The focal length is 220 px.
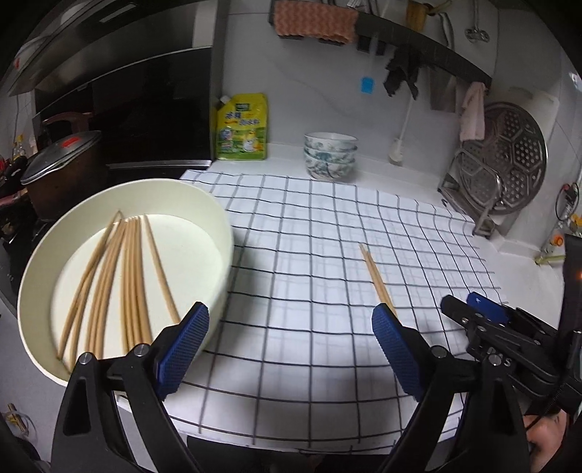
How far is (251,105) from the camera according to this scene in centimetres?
47.0

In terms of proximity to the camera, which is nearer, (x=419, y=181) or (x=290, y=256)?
(x=290, y=256)

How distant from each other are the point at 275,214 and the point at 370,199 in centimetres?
20.2

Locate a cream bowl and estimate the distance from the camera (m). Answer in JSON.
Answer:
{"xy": [218, 233], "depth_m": 0.250}

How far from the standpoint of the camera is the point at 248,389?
0.558 ft

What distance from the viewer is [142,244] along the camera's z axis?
252mm

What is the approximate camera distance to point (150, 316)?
0.185 m

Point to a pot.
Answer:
(58, 164)

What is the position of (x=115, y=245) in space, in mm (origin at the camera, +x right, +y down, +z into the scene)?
(-242, 1, 237)

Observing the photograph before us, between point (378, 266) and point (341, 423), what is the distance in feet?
0.730

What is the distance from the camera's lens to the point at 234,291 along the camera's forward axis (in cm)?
25.2

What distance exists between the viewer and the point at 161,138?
0.450m

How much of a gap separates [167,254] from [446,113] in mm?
716

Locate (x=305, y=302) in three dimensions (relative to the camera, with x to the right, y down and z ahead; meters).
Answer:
(0.017, 0.068, 0.253)

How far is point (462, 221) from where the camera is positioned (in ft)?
1.335

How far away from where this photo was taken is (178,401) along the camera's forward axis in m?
0.145

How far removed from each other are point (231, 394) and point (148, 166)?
576 millimetres

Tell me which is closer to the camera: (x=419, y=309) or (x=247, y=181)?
(x=419, y=309)
